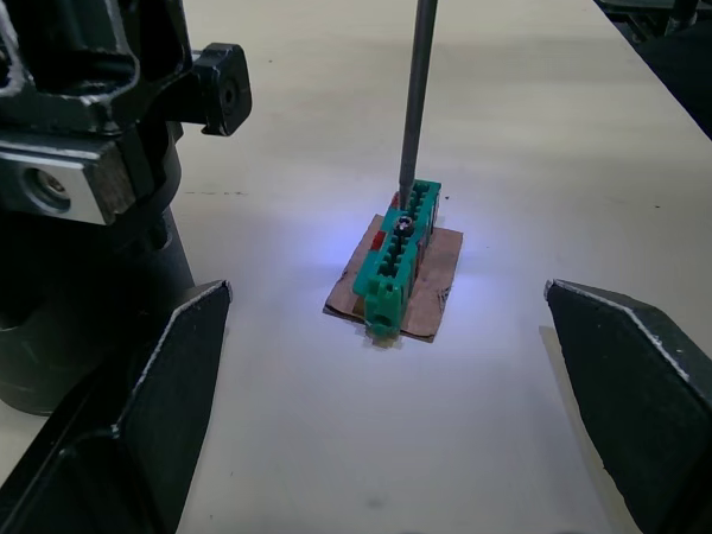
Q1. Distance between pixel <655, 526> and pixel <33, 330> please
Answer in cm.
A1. 10.1 cm

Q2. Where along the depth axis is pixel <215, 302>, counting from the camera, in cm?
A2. 8.9 cm

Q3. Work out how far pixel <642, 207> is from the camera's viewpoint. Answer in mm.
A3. 153 mm

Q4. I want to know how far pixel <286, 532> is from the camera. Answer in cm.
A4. 8.1 cm

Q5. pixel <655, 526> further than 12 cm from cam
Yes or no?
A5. no

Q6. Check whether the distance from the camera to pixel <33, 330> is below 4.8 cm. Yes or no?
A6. no

